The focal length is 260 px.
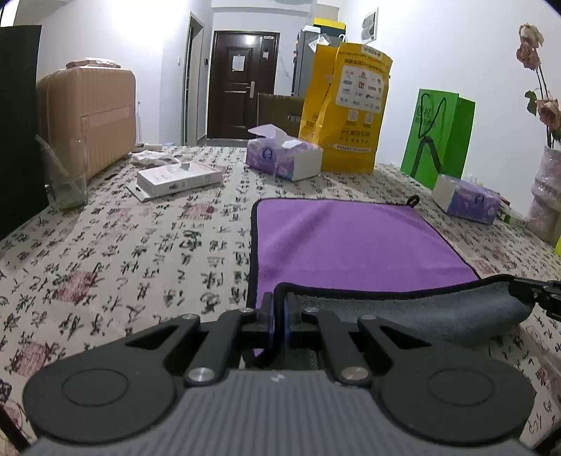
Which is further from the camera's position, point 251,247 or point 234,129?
point 234,129

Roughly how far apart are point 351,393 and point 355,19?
3163 millimetres

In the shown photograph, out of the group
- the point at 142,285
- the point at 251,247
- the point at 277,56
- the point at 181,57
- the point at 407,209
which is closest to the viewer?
the point at 142,285

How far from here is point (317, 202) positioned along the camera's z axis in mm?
391

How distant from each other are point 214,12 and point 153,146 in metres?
4.576

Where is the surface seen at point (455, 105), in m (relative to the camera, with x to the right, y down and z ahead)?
(0.428, -0.313, 0.472)

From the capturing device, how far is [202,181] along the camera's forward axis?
42.1 cm

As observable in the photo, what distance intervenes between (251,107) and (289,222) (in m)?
4.464

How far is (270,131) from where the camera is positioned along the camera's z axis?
0.478 m

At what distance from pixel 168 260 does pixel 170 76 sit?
3.020 metres

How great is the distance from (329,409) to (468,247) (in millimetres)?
407

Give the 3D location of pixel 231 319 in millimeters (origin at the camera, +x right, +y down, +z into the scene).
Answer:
(-17, 31, 91)

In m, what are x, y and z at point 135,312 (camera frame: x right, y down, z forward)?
(-0.115, 0.063, 0.181)

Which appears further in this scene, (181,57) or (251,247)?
(181,57)

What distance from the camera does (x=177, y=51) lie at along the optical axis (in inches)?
93.02

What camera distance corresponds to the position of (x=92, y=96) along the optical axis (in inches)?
13.52

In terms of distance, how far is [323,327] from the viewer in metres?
0.084

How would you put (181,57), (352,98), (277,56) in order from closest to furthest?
(352,98)
(181,57)
(277,56)

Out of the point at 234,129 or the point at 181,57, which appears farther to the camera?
the point at 234,129

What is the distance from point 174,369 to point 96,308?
0.166m

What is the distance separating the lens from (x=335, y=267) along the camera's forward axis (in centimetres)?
25.7

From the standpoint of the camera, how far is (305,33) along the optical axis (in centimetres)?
236.6

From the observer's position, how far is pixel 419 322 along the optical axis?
174mm
